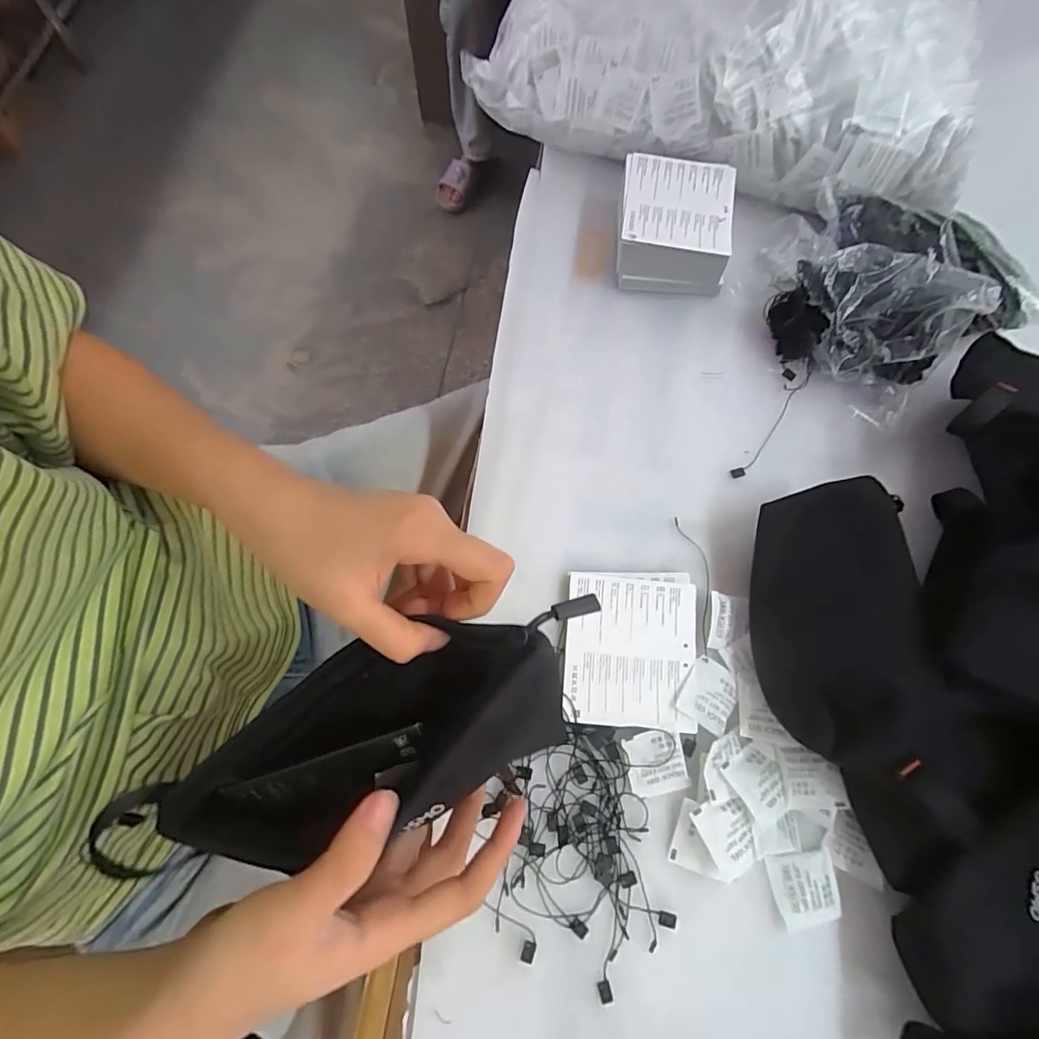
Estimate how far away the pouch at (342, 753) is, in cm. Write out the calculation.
Opposite edges: (117, 877), (589, 593)
Real span ≈ 26.2 cm
Span in pixels = √((589 − 117)² + (877 − 593)²) = 551 px
Focal length ≈ 500 px
Depth = focal length × real span / span in pixels = 500 × 26.2 / 551 = 23.8 cm
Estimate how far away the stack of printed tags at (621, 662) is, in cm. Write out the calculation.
Opposite edges: (629, 573), (629, 727)
Real span ≈ 10.6 cm
Span in pixels = 727 − 573 = 154 px
Depth = focal length × real span / span in pixels = 500 × 10.6 / 154 = 34.4 cm
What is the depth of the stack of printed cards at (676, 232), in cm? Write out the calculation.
Opposite edges: (675, 158), (675, 294)
Real span ≈ 11.9 cm
Span in pixels = 294 − 158 = 136 px
Depth = focal length × real span / span in pixels = 500 × 11.9 / 136 = 43.8 cm
